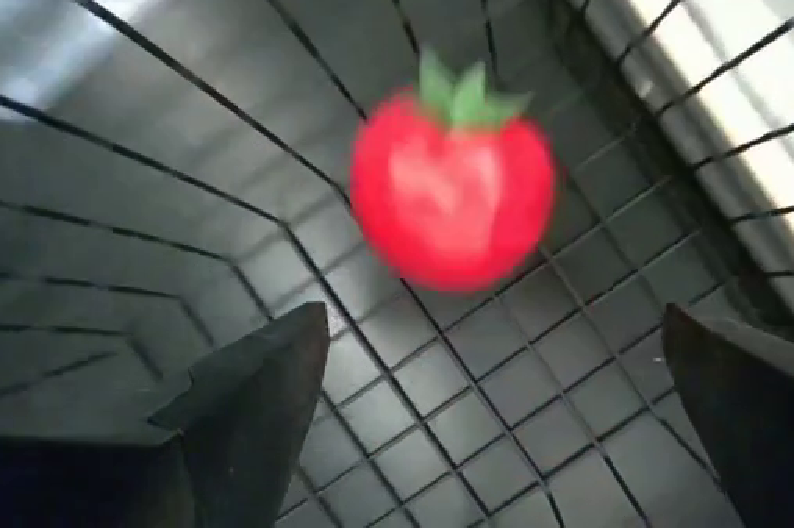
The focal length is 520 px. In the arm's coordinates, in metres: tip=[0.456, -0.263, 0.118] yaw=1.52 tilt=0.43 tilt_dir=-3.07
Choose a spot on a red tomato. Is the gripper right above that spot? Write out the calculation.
Red tomato: at (450, 185)
Where the gripper would land: (499, 306)
Error right in the picture ≈ -0.016 m
Error up in the picture ≈ 0.040 m
Picture right, in the arm's axes = (cos(yaw), sin(yaw)) = (cos(1.52), sin(1.52)) = (0.051, 0.999)
Picture up, in the arm's axes = (-sin(yaw), cos(yaw)) = (-0.999, 0.051)
Move = error right × picture right + error up × picture up = -0.016 × (0.051, 0.999) + 0.040 × (-0.999, 0.051) = (-0.041, -0.014) m
New position = tip + move = (0.456, -0.263) + (-0.041, -0.014) = (0.415, -0.277) m
Distance to move = √((-0.041)² + (-0.014)²) = 0.043 m
Lined up (within 0.02 m)? 0.043 ≥ 0.02, so no
